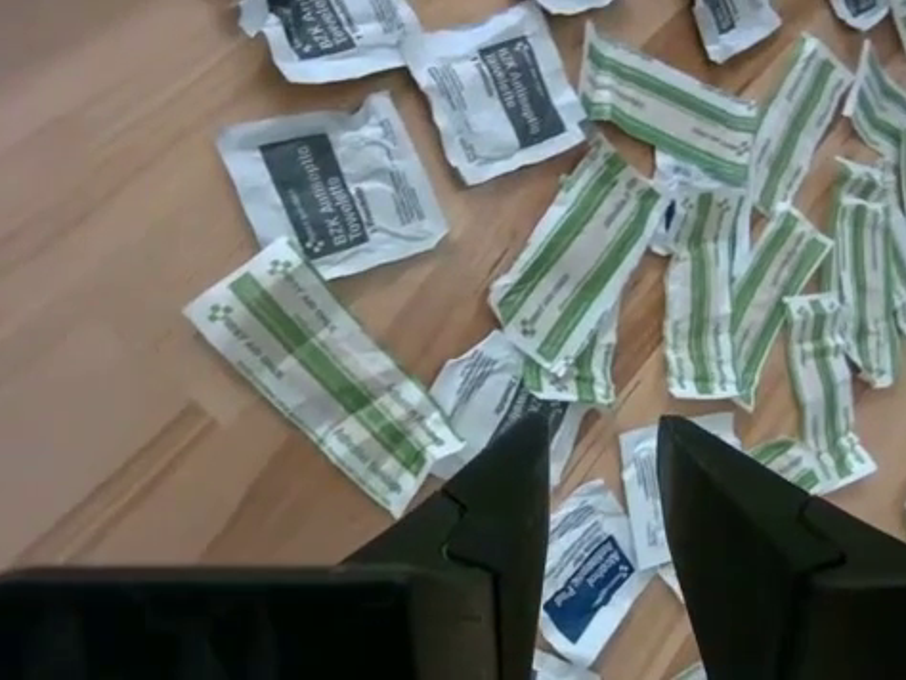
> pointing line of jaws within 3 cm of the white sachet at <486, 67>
Nope
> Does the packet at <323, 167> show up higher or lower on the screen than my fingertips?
Higher
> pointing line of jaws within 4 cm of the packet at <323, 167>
Nope
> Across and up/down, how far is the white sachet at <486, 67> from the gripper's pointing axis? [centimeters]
3.1 cm to the left, 7.2 cm up
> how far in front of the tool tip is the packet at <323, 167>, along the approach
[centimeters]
About 9.6 cm
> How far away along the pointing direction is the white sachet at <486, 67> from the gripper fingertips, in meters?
About 0.134 m
